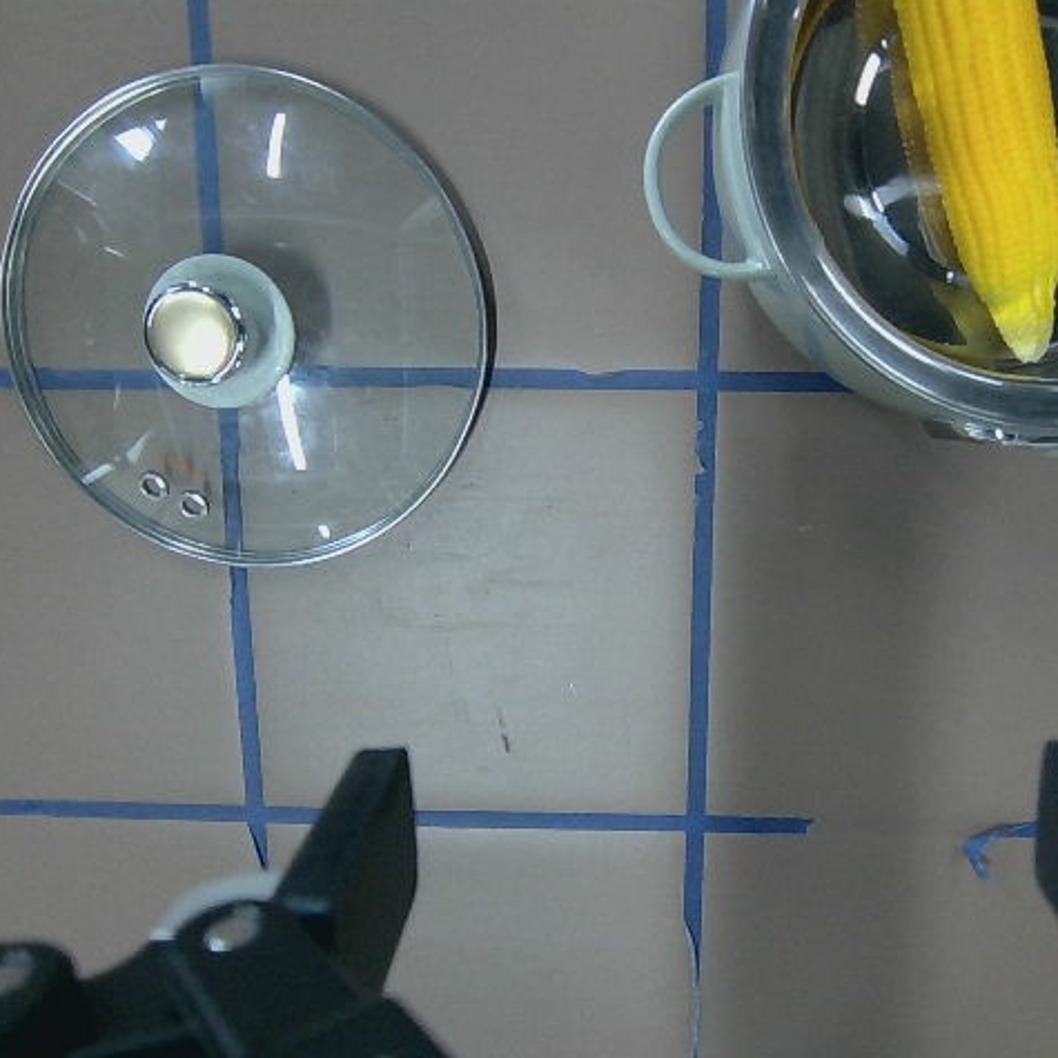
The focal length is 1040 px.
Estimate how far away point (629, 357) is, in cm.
51.2
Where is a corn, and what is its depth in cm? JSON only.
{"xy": [990, 145], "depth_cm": 39.8}
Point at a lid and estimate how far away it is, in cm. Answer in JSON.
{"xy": [243, 315], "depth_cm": 46.2}
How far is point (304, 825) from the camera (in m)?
0.567
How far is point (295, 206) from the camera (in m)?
0.500
